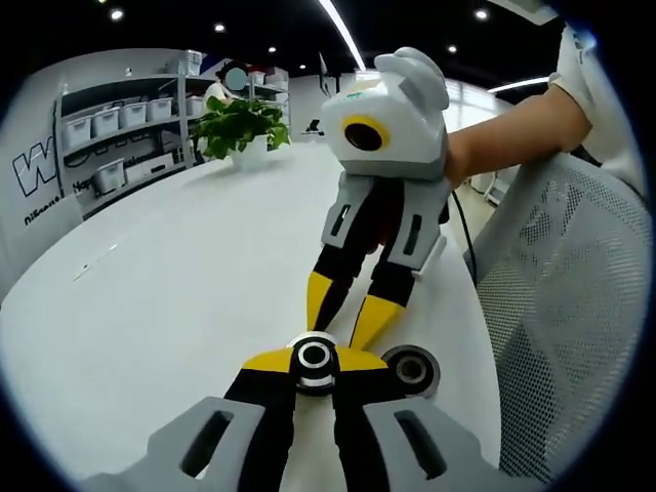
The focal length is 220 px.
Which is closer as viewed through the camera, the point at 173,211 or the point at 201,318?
the point at 201,318

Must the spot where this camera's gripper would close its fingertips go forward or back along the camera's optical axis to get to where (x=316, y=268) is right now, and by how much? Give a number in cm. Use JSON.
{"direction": "forward", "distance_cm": 4.4}

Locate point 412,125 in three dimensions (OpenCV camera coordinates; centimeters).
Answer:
(4.7, -6.6, 9.5)

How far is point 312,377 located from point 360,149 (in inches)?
5.54

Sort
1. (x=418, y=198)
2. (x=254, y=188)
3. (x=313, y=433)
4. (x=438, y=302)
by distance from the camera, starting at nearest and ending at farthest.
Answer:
(x=313, y=433) → (x=418, y=198) → (x=438, y=302) → (x=254, y=188)

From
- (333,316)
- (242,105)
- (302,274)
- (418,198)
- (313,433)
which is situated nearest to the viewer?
(313,433)

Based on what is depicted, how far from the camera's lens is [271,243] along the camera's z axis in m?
0.275

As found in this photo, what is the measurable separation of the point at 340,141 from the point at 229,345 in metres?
0.167

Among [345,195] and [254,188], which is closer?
[345,195]

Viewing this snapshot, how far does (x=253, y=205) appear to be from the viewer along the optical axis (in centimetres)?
39.7

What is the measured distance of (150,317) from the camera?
159 millimetres

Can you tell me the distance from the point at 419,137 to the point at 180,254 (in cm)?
30.5

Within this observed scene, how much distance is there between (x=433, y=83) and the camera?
85 mm

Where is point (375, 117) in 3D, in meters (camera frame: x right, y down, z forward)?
(0.027, -0.070, 0.097)

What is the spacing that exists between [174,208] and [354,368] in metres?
0.530

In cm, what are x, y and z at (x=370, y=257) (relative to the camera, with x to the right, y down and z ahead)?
(5.3, 0.9, 24.5)

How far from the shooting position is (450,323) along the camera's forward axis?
159 mm

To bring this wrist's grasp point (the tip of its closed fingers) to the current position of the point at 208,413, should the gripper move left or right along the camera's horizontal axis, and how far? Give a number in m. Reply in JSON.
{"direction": "left", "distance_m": 0.040}

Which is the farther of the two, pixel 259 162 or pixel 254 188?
pixel 259 162

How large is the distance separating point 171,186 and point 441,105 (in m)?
0.896

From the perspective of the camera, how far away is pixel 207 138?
2.035 ft

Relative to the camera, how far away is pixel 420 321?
164mm

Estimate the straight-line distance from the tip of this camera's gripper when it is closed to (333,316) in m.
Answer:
0.045

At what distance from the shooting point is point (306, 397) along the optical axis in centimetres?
11.4

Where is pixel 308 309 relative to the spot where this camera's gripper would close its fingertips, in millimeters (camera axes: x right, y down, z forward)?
(-15, -16, 38)

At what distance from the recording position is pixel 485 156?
166mm
